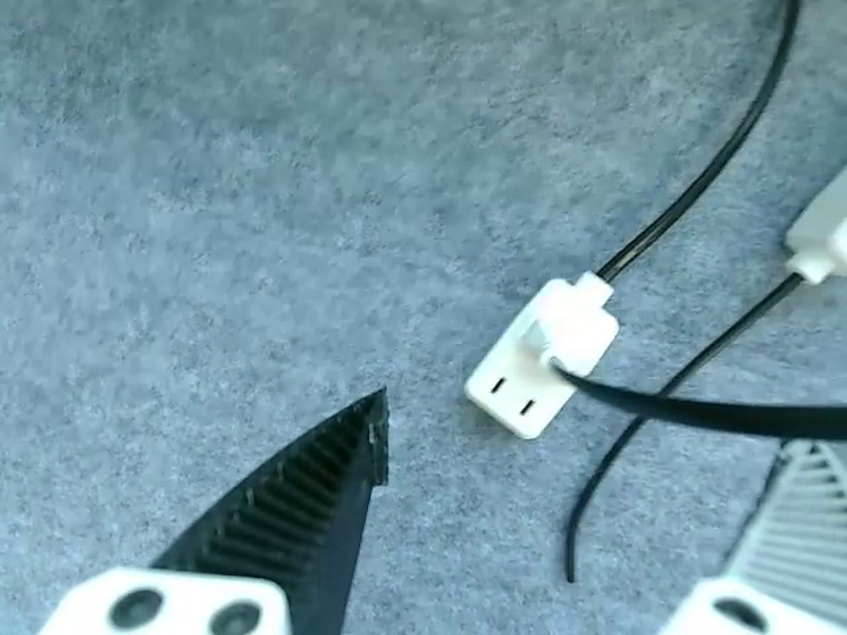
> how long the white plug @ (565, 324) is? Tell me briefly.
around 5.7 cm
> Jaw opening for the white plug @ (565, 324)? Tell me briefly.
Best guess: 2.8 cm.
